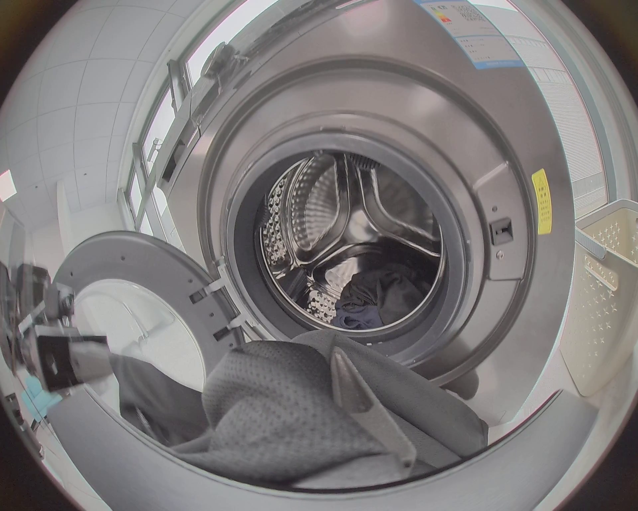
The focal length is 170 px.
Between the surface at (183, 239) and the surface at (323, 190), the one lying at greater depth is the surface at (323, 190).
Between the surface at (340, 114) and the surface at (445, 370), the distance is 0.321 m.
Of the surface at (341, 276) and the surface at (445, 370), the one in front from the camera's view is the surface at (445, 370).
Along the camera's viewing axis, the surface at (327, 147) is 0.141 m out.
From the viewpoint of this photo, the surface at (423, 216) is 0.377 m away.
